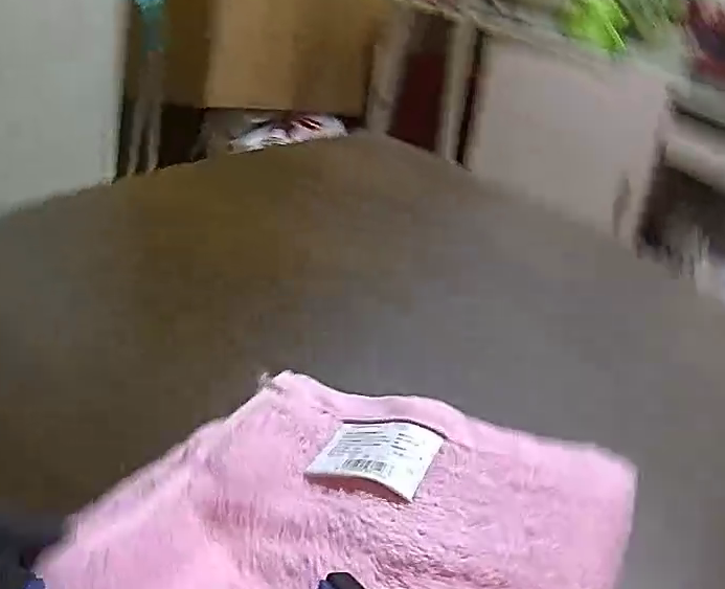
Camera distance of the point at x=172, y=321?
About 398 millimetres.
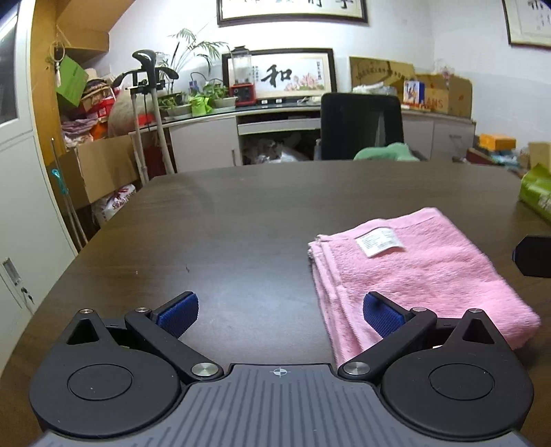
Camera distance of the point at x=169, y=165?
About 1249 millimetres.
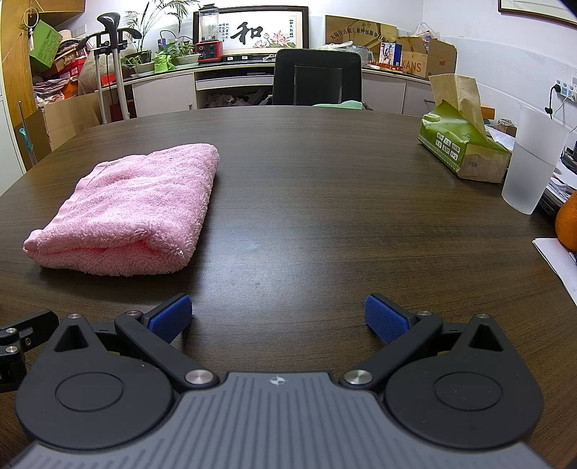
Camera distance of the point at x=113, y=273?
About 164 millimetres.
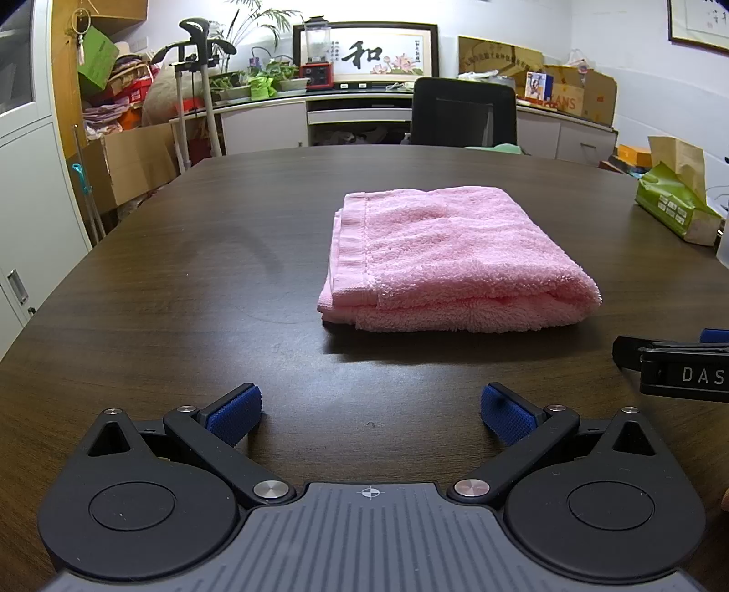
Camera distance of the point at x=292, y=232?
About 292 millimetres.
